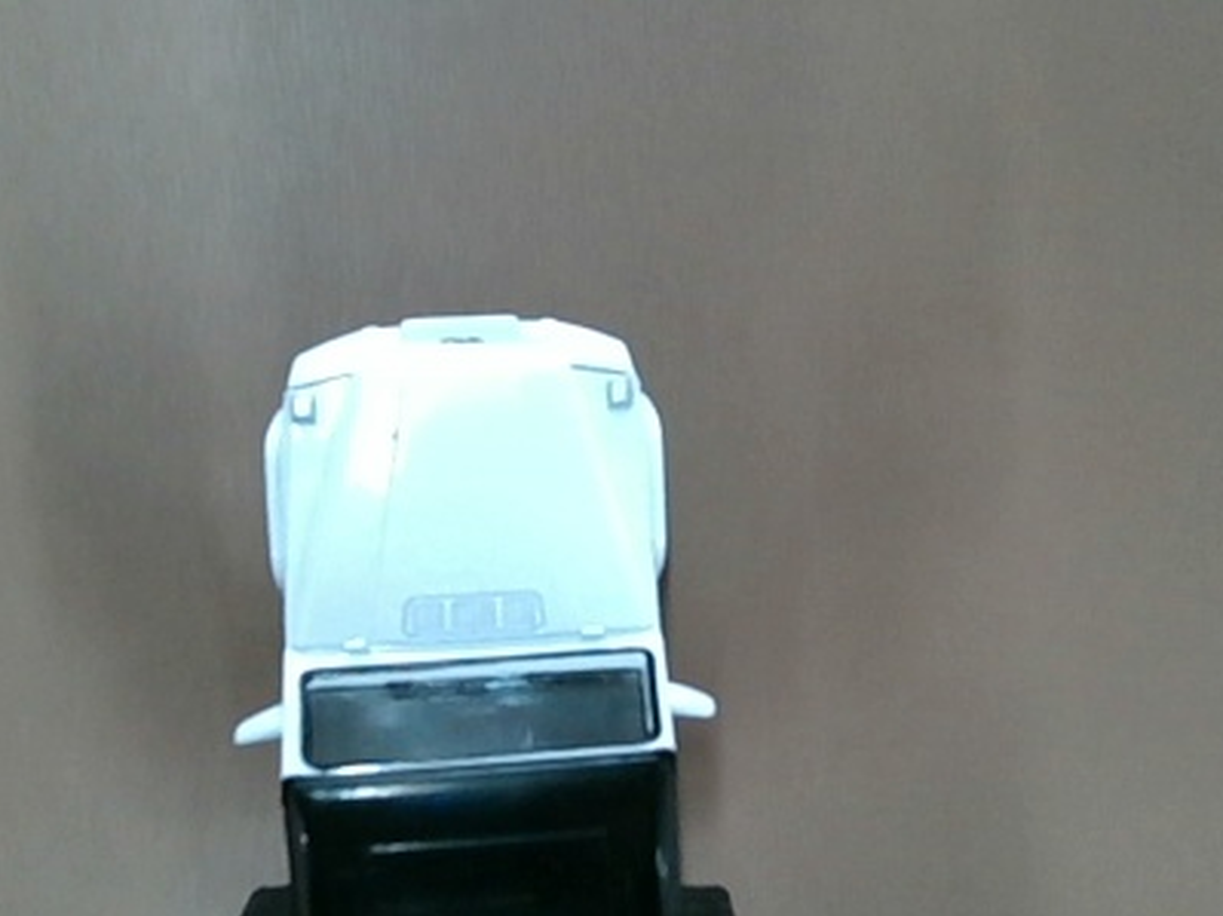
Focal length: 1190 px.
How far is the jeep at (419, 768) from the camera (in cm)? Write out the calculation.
Real size: about 4.4 cm
Endpoints: (283, 768), (672, 768)
Apparent size = 672 - 283 = 389 px
Depth = focal length * real size / apparent size = 1190 * 4.4 / 389 = 13.5 cm
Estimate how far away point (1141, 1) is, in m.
0.183
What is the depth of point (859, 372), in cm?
18.1
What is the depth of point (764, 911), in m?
0.184
